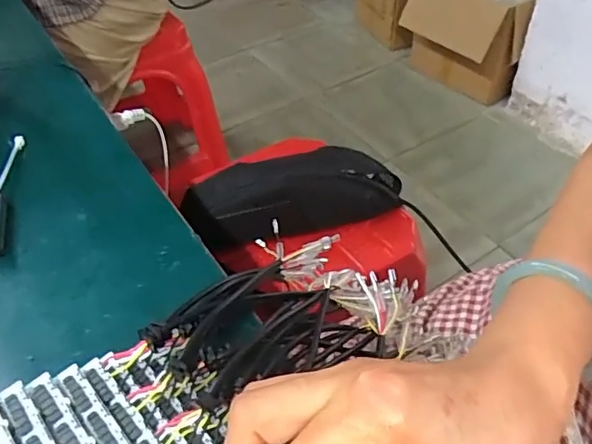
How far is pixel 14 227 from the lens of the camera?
37.5 centimetres

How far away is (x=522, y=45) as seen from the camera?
58.49 inches

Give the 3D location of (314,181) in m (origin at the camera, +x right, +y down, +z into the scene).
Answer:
(0.023, -0.049, 0.628)

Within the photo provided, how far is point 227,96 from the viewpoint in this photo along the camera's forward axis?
1.716 m

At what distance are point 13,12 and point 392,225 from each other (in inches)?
19.81

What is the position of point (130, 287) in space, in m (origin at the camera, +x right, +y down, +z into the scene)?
(-0.104, 0.041, 0.340)

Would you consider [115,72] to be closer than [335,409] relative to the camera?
No

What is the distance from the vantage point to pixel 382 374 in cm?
19.8

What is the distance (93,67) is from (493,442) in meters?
1.003

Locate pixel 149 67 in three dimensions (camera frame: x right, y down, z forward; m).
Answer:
(-0.309, -0.328, 1.115)

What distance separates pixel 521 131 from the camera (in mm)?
1597

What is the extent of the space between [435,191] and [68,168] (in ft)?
3.867

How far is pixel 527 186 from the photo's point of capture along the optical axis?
144.2 cm

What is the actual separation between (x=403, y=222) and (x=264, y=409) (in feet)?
1.690

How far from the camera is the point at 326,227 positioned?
0.659 meters

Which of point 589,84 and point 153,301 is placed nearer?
point 153,301

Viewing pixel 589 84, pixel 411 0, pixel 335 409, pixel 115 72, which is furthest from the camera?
pixel 411 0

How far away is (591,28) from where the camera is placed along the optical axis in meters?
1.332

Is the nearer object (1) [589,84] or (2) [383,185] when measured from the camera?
(2) [383,185]

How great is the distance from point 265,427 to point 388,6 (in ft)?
6.183

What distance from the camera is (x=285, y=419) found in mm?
211

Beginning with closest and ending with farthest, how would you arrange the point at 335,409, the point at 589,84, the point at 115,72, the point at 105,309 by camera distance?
the point at 335,409 < the point at 105,309 < the point at 115,72 < the point at 589,84
